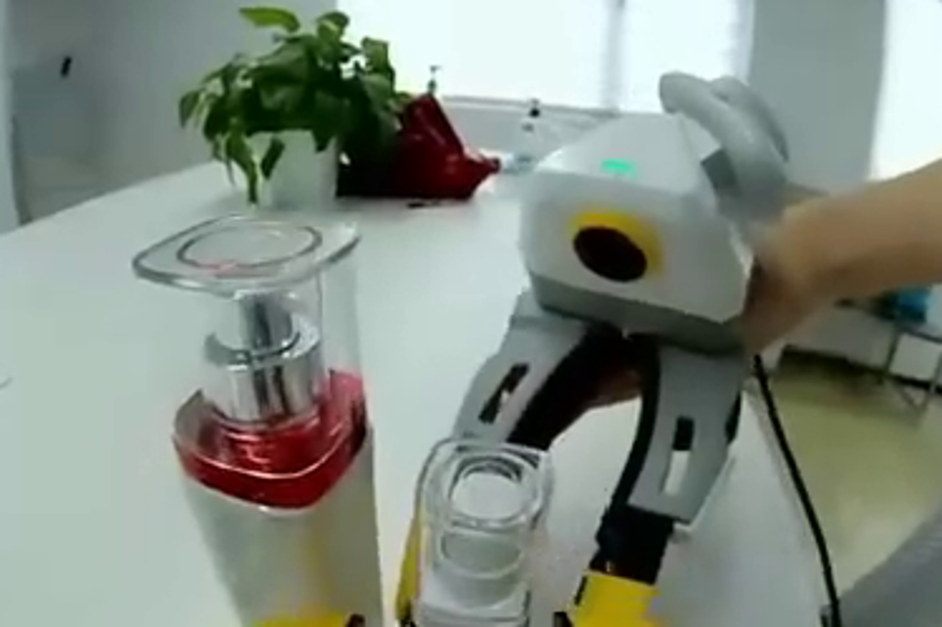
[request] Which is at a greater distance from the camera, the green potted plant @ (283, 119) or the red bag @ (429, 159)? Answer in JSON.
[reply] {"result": "red bag"}
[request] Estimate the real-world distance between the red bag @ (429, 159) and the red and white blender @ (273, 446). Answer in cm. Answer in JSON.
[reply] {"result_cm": 86.1}
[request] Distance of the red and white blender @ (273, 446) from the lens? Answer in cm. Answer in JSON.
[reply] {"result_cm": 10.0}
